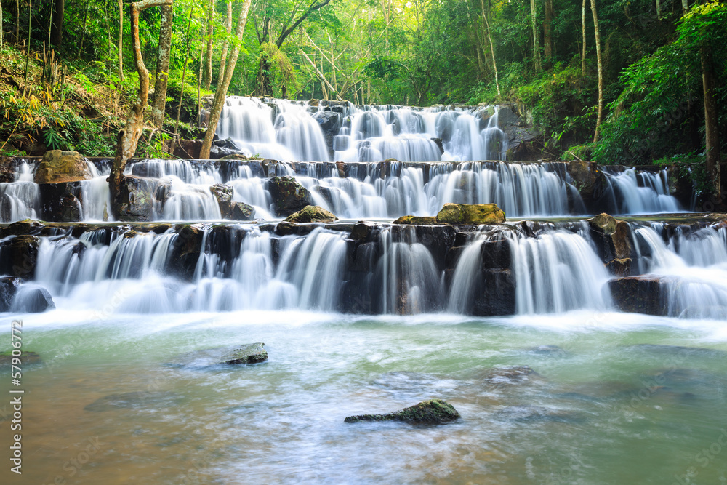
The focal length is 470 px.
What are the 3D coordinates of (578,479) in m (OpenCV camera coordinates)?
(1.13, 1.25, 2.48)

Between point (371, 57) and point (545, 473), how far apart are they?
2933 cm

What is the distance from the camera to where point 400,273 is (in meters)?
7.43

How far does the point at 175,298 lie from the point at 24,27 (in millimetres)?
10955

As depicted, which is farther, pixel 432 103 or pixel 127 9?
pixel 432 103

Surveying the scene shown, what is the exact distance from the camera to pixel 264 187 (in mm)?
11500

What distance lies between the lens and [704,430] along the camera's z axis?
3.08 meters

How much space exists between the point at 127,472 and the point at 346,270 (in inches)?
207

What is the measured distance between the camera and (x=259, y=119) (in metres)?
18.3

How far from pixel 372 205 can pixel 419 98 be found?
18.2 meters

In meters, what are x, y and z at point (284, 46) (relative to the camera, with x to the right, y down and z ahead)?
(-4.79, -11.88, 28.59)

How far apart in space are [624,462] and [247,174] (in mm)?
10818

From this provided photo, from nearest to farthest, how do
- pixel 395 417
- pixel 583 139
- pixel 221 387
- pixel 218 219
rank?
pixel 395 417, pixel 221 387, pixel 218 219, pixel 583 139

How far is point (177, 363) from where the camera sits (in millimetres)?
4648

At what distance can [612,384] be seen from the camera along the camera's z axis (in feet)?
13.1

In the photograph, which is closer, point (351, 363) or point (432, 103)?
point (351, 363)

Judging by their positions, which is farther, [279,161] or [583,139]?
[583,139]

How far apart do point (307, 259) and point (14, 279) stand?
14.8 feet

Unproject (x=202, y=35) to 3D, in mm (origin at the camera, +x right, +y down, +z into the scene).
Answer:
(-5248, -6753, 15336)

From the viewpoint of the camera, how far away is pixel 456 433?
2992 millimetres

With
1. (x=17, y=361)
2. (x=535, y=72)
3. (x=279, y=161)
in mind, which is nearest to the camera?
(x=17, y=361)

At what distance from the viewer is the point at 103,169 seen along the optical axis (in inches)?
438

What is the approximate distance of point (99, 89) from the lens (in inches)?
561
